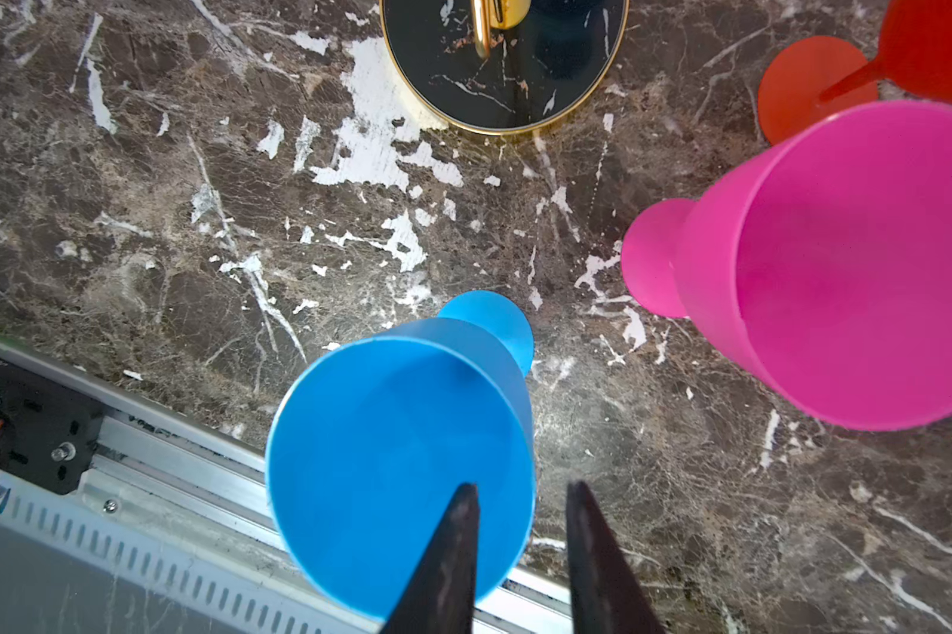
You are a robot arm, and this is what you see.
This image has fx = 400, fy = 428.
- vertical gripper jog to the pink bowl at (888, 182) in wrist frame (centimetres; use signs: + is down): -6
- the pink bowl offset from the gripper tips along pointing direction (centimetres): 6
- gripper lateral delta to the pink bowl (centimetres; positive means right): 12
